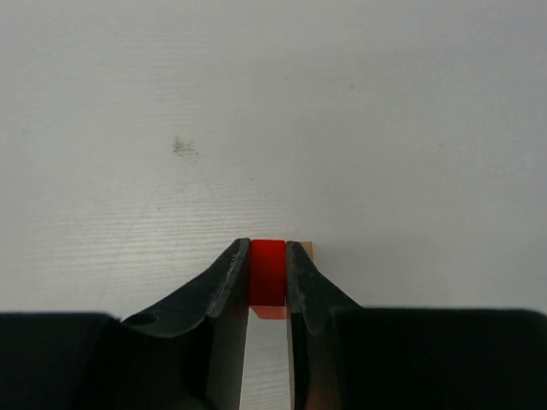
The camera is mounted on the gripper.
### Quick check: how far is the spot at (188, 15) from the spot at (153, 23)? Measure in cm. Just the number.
2.8

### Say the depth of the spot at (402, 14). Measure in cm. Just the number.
31.3

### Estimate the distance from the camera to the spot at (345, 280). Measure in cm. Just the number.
27.9

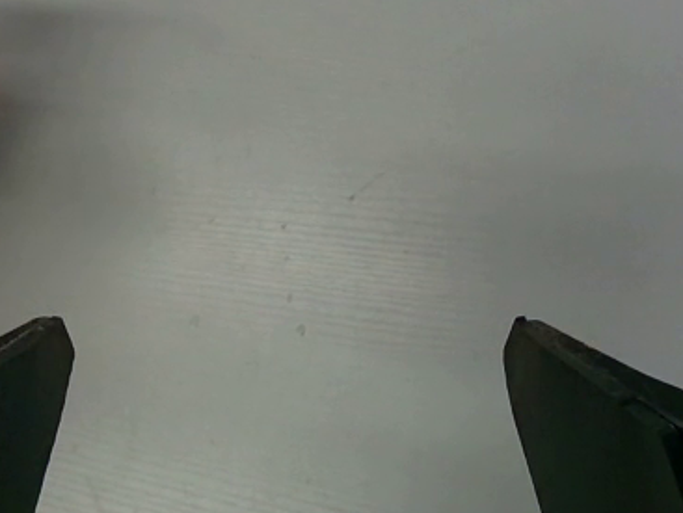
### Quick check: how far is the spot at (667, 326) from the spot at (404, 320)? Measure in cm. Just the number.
11.3

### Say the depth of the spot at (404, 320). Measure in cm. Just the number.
34.3

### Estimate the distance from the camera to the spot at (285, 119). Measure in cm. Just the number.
36.3

